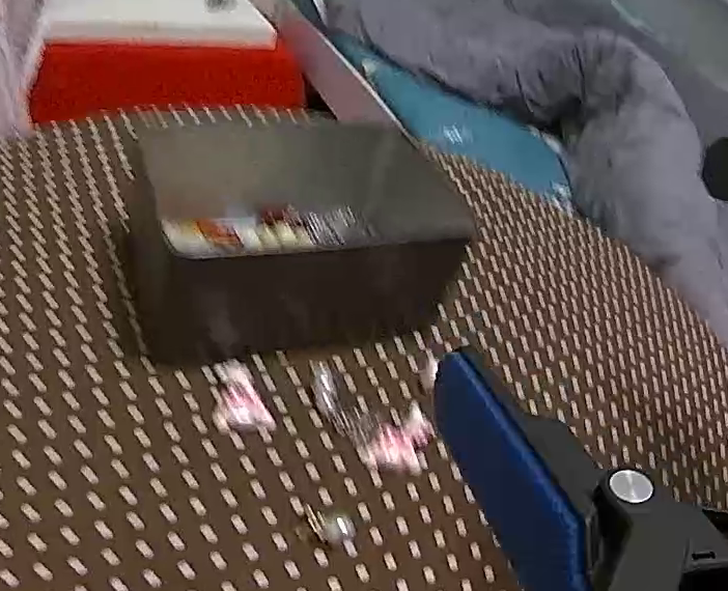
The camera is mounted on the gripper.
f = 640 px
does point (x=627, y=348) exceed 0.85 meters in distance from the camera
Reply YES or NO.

NO

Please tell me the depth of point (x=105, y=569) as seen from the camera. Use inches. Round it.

approximately 7 inches

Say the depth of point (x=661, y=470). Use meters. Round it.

approximately 0.30 meters

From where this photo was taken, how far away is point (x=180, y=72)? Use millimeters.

approximately 1372 millimeters

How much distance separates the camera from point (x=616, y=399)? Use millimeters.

approximately 329 millimeters

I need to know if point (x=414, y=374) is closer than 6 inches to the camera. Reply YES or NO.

NO

